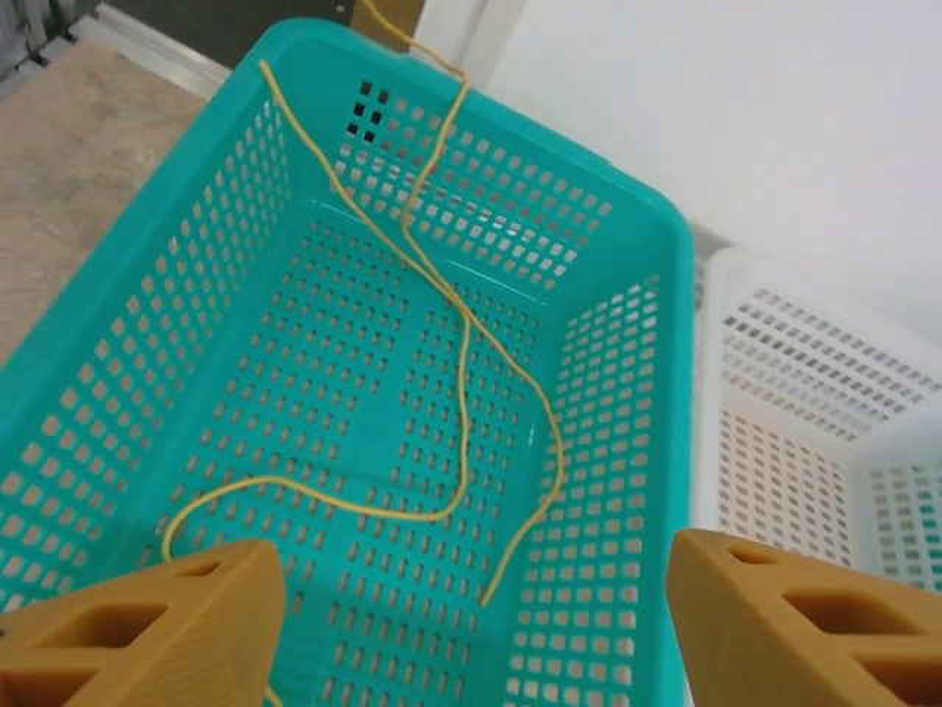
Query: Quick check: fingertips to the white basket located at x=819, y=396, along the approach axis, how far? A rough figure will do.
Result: 300 mm.
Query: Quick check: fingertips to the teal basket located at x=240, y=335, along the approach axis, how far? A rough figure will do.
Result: 218 mm.
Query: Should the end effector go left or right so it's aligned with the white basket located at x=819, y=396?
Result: Right.
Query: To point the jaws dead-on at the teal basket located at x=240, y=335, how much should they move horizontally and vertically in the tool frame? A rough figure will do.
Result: 127 mm left and 60 mm down.
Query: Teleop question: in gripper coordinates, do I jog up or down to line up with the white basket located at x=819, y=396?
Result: Down.
